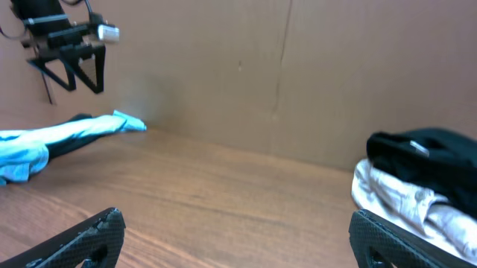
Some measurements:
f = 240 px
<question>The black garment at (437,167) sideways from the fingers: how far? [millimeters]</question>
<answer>Right 285 millimetres</answer>
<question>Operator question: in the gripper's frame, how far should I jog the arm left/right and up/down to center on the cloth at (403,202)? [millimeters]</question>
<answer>Right 253 millimetres, down 176 millimetres</answer>
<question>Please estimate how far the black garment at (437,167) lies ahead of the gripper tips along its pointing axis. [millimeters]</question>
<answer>219 millimetres</answer>
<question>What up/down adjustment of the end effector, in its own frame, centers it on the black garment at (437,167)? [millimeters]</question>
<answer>Down 115 millimetres</answer>
